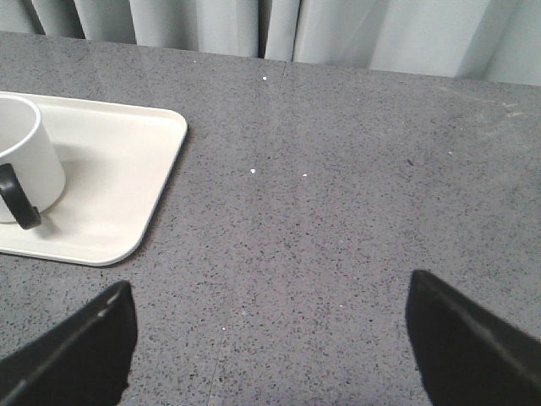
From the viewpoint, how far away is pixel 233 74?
58.8 cm

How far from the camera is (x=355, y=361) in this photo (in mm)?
325

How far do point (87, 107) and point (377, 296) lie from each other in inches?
15.93

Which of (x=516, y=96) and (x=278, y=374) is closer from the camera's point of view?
(x=278, y=374)

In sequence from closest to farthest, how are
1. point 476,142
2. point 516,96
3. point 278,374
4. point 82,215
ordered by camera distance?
point 278,374, point 82,215, point 476,142, point 516,96

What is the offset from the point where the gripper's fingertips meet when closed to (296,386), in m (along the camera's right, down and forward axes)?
(0.018, 0.112, 0.196)

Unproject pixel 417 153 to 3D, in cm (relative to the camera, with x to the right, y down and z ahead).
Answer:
(17.4, -4.6, 48.8)

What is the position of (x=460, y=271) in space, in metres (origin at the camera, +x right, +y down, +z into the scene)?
(0.175, 0.072, 0.383)

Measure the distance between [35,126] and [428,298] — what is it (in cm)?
36.9

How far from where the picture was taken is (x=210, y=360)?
0.323 m

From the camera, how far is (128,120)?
0.510 metres

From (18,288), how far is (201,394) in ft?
0.605

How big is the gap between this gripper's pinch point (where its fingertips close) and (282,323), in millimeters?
240

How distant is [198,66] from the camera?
0.599 m

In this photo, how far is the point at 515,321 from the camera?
35.1 cm

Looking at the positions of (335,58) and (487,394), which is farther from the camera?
(335,58)

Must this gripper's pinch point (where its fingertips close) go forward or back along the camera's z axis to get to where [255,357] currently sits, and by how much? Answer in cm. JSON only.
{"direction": "forward", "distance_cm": 20.9}

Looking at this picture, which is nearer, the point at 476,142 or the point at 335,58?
the point at 476,142

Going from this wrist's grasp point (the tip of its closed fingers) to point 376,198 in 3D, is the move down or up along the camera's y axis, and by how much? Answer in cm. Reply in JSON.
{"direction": "up", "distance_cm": 2.7}

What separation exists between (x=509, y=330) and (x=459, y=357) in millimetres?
12

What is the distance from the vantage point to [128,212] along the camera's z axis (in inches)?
16.33

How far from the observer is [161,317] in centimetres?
34.5

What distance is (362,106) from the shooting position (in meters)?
0.545

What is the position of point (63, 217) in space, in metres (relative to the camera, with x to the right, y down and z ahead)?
(-0.199, 0.024, 0.410)

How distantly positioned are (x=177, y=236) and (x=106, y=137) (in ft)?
0.566

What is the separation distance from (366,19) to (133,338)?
58.2cm

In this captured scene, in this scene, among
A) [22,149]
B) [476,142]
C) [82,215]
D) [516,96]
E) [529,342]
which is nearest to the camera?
[529,342]
